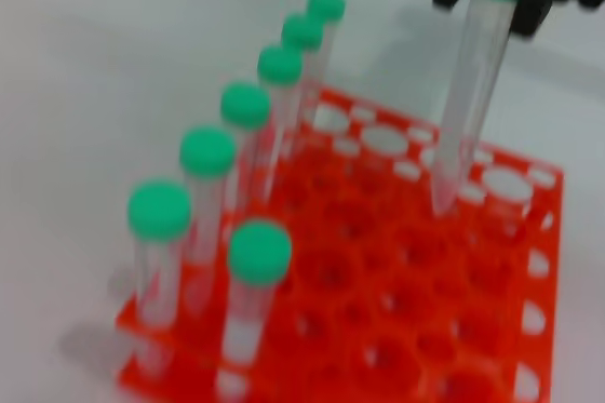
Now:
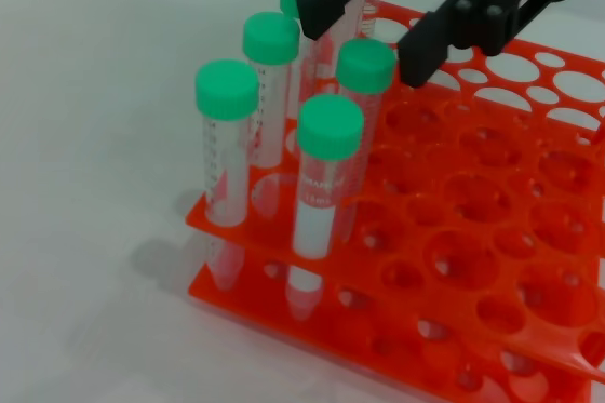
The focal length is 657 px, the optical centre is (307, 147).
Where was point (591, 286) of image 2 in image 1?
[503, 395]
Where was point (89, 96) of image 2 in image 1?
[29, 163]
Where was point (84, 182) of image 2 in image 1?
[18, 258]
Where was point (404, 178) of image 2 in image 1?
[335, 276]
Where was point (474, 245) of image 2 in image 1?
[396, 351]
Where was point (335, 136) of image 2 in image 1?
[263, 266]
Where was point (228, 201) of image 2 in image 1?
[159, 306]
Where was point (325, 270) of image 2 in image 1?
[250, 379]
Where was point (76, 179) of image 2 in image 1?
[9, 255]
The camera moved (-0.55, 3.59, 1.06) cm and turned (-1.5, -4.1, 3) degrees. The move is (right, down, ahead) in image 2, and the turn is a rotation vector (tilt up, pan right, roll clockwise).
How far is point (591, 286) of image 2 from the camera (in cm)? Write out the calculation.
In image 1: (503, 395)
Lens distortion: small
With the camera's turn undone = (503, 395) rotated by (1.5, 4.1, -3) degrees = (566, 370)
Shift in y = 370 − 286 = 84 px
Pixels from centre = 370 − 147 = 223 px
Depth = (focal length × move down − pixels from centre × move ahead) ÷ shift = (657 × 3.59 − 223 × 1.06) ÷ 84 = (2358.63 − 236.38) ÷ 84 = 2122.25 ÷ 84 = 25.3 cm
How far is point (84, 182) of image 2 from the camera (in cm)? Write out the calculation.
In image 1: (18, 258)
Lens distortion: small
With the camera's turn undone = (18, 258) rotated by (1.5, 4.1, -3) degrees = (79, 251)
Shift in y = 251 − 182 = 69 px
Pixels from centre = 251 − 147 = 104 px
Depth = (focal length × move down − pixels from centre × move ahead) ÷ shift = (657 × 3.59 − 104 × 1.06) ÷ 69 = (2358.63 − 110.24) ÷ 69 = 2248.39 ÷ 69 = 32.6 cm
